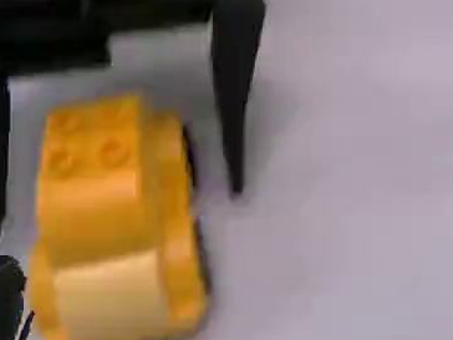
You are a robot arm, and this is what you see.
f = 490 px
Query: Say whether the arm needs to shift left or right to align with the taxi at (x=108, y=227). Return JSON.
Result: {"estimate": "left"}
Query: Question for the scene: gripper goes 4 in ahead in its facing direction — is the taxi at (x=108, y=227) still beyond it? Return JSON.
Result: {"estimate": false}
